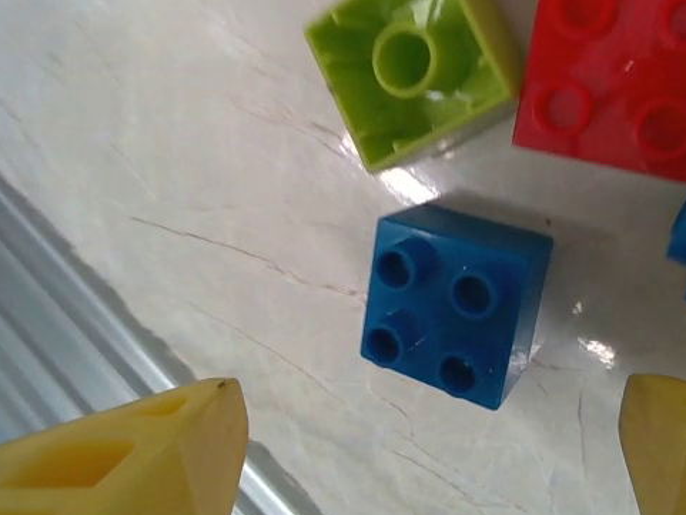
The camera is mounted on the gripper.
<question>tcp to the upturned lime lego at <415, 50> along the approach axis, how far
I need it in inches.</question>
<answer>1.6 in</answer>
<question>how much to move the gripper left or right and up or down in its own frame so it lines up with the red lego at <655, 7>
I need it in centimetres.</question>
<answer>3.3 cm to the right, 6.1 cm up</answer>
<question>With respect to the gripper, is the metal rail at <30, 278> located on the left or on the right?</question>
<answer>left</answer>
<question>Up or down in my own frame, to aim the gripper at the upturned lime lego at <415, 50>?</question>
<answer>up</answer>
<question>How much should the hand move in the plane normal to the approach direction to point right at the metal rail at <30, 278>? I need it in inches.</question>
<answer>5.6 in to the left, 1.7 in down</answer>
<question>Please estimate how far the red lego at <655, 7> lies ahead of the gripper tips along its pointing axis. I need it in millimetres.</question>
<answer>20 mm</answer>
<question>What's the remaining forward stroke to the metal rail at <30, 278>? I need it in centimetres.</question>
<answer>9.8 cm</answer>
